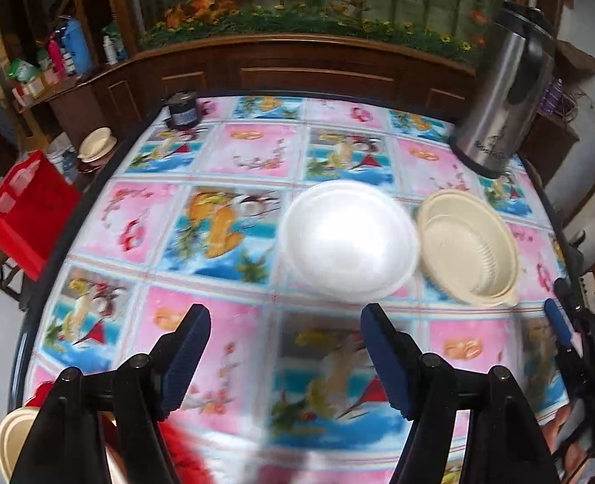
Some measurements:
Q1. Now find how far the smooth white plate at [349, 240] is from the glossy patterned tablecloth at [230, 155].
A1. 216 mm.

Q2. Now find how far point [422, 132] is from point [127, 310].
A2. 529 mm.

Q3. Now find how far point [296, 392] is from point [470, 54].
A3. 1403 mm.

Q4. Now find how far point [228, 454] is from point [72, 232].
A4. 356 mm.

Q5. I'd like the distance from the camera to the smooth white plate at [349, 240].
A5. 277 mm.

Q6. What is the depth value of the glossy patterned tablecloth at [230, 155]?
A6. 362 mm.

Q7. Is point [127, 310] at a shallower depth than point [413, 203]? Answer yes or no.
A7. Yes.

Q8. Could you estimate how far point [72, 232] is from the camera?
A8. 282 mm.

